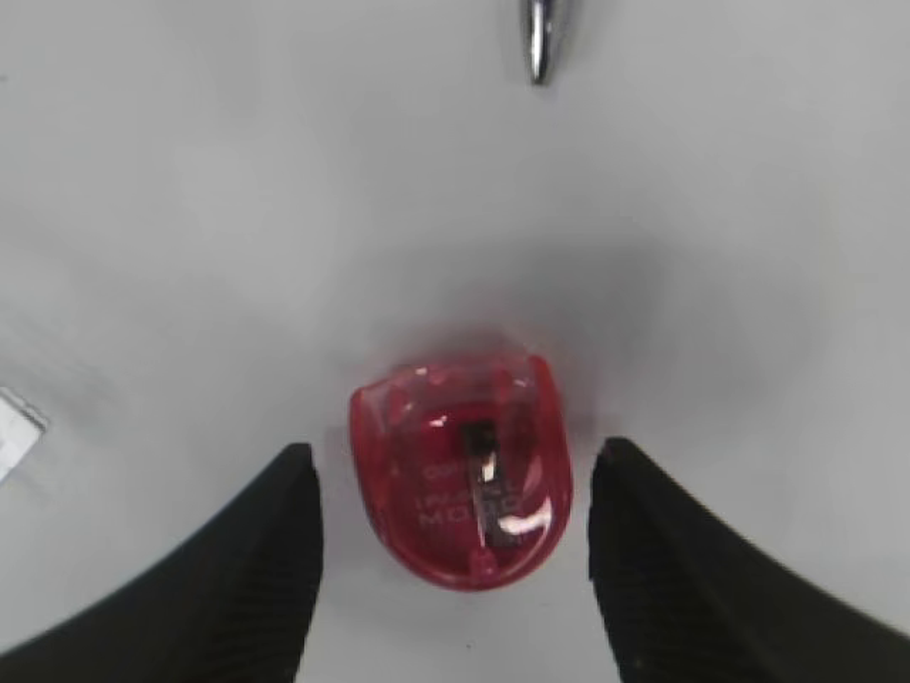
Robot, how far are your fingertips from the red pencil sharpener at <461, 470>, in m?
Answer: 0.003m.
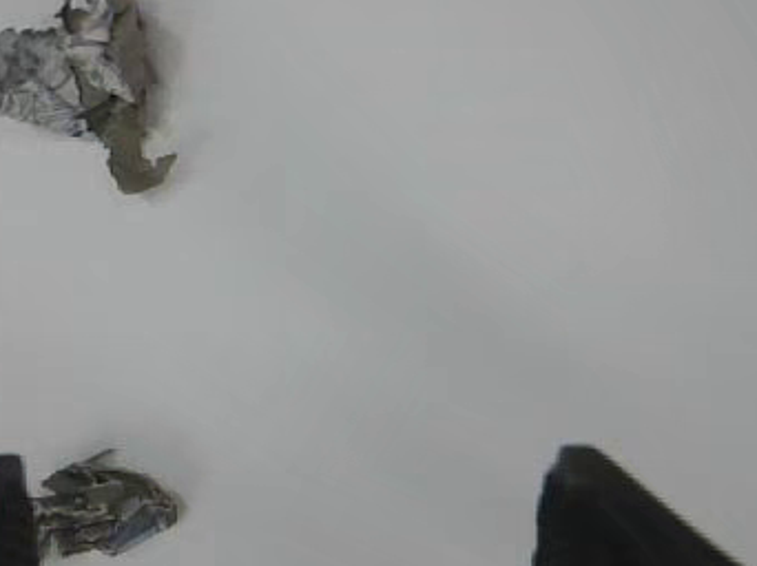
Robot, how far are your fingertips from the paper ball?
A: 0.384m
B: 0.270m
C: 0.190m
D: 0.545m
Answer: C: 0.190m
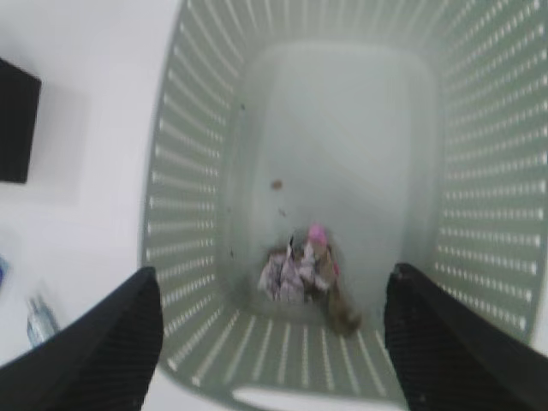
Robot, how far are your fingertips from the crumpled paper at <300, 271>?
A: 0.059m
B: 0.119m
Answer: B: 0.119m
